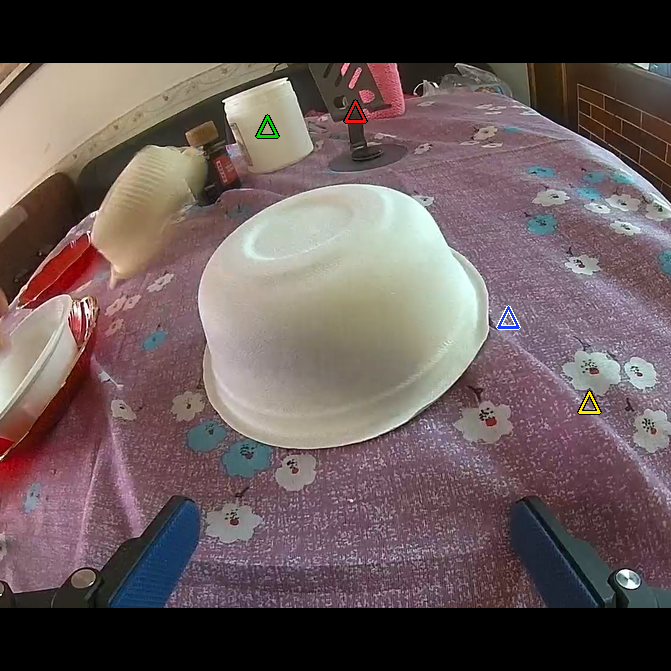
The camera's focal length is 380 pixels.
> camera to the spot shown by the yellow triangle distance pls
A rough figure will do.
approx. 12 cm
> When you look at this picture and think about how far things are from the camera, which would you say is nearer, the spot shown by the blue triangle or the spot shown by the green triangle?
the spot shown by the blue triangle
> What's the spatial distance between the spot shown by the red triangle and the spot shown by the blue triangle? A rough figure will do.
approx. 28 cm
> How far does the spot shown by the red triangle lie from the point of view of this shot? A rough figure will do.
approx. 33 cm
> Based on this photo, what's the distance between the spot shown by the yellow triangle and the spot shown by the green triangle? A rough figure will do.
approx. 41 cm
